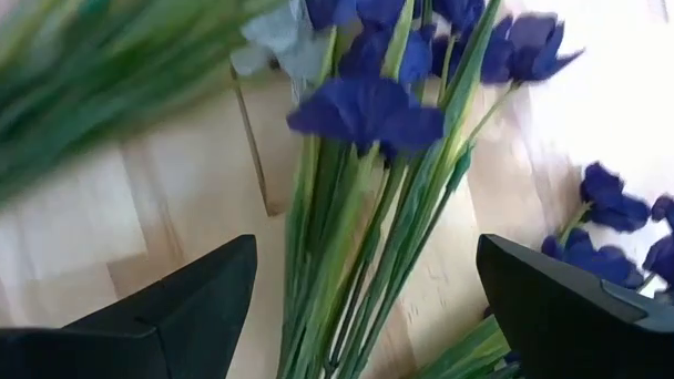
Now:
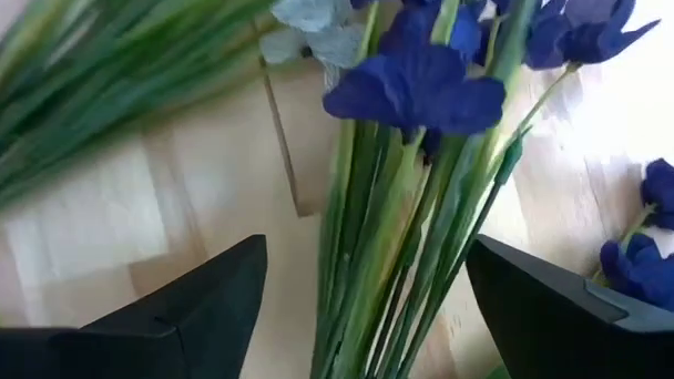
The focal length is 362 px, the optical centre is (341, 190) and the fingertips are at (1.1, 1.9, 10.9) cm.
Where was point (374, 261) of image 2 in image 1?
[335, 258]
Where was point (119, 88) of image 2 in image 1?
[97, 98]
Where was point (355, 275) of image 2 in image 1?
[317, 271]
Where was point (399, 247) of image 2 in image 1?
[362, 242]
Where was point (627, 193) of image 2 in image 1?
[568, 192]
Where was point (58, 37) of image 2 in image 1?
[35, 50]
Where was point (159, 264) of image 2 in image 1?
[136, 262]
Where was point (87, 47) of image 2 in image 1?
[61, 64]
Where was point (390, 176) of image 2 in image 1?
[347, 183]
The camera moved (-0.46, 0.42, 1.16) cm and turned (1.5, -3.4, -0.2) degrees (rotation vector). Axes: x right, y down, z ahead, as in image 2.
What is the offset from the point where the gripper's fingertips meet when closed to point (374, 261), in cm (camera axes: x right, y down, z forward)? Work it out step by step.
Same point in image 1: (335, 258)
Lens distortion: small
Without the rotation = (335, 258) rotated by (-1.5, 3.4, 0.2) degrees = (356, 268)
Disparity in x = 356 - 374 = -18 px
Pixels from centre = 356 - 341 = 15 px
Depth = (focal length · move right - pixels from centre · move ahead) / disparity = (362 · (-0.46) - 15 · 1.16) / (-18) = (-166.52 - 17.4) / (-18) = -183.92 / (-18) = 10.2 cm
Right of the camera = (x - centre x) · depth / focal length = (374 - 341) · 10.2 / 362 = 0.9 cm
Down from the camera = (y - centre y) · depth / focal length = (261 - 190) · 10.2 / 362 = 2.0 cm
Offset = (right, down, depth) - fingertips = (0.9, 2.0, 10.2) - (1.1, 1.9, 10.9) = (-0.2, 0.1, -0.7) cm
Between the fingers? yes
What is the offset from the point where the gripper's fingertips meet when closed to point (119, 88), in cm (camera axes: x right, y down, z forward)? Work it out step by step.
Same point in image 1: (97, 98)
Lens distortion: small
Without the rotation = (97, 98) rotated by (-1.5, 3.4, 0.2) degrees = (129, 110)
Disparity in y = 110 - 88 = 22 px
Pixels from centre = 110 - 190 = -80 px
Depth = (focal length · move down - pixels from centre · move ahead) / disparity = (362 · 0.42 - (-80) · 1.16) / 22 = (152.04 - (-92.8)) / 22 = 244.84 / 22 = 11.1 cm
Right of the camera = (x - centre x) · depth / focal length = (119 - 341) · 11.1 / 362 = -6.8 cm
Down from the camera = (y - centre y) · depth / focal length = (88 - 190) · 11.1 / 362 = -3.1 cm
Offset = (right, down, depth) - fingertips = (-6.8, -3.1, 11.1) - (1.1, 1.9, 10.9) = (-7.9, -5.0, 0.2) cm
Between the fingers? no
